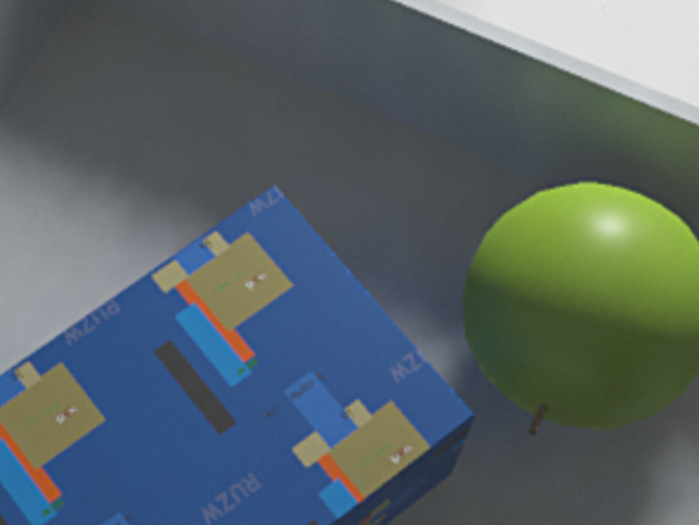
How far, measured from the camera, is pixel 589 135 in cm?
46.0

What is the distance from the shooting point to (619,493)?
0.450m

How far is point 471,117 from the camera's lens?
0.483 meters

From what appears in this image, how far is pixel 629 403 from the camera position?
40.6 cm

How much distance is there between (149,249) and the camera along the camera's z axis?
0.482 meters

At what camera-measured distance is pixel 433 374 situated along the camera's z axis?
39.5 centimetres
